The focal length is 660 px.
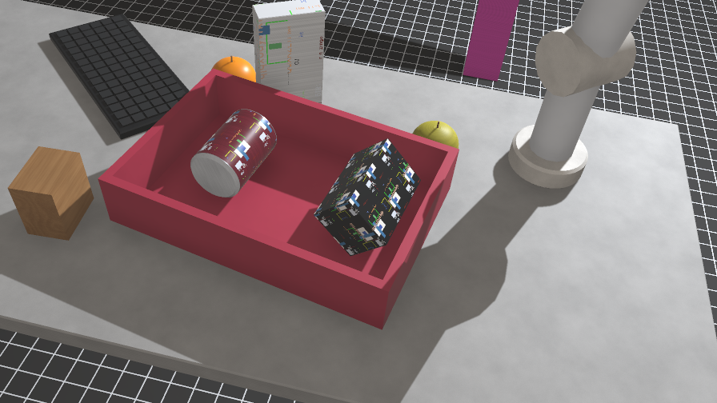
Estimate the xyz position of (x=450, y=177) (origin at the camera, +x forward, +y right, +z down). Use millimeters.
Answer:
(896, 124, -33)

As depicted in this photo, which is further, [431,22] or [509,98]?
[431,22]

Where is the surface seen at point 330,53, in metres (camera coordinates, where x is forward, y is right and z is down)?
(2.572, -0.107, -0.572)

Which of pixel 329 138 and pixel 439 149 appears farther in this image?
pixel 329 138

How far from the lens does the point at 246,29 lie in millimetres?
2650

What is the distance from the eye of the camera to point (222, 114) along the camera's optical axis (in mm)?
1014

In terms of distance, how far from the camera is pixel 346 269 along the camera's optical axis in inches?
28.94

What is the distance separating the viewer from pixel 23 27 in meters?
1.141

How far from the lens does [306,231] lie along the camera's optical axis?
0.864 m

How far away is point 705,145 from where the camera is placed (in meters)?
2.344

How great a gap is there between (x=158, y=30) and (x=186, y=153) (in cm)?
33.1

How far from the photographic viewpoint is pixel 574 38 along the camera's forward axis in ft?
2.645

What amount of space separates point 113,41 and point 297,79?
35.0 cm

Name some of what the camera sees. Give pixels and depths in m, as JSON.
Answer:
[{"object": "keyboard", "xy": [120, 73], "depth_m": 1.045}, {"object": "box", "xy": [290, 46], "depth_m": 0.935}, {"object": "block", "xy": [52, 193], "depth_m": 0.773}, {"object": "can", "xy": [234, 153], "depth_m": 0.856}]

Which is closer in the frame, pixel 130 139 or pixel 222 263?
pixel 222 263

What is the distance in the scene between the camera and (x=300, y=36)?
92.8 centimetres

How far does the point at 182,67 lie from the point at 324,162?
32.3 centimetres

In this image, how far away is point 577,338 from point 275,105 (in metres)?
0.512
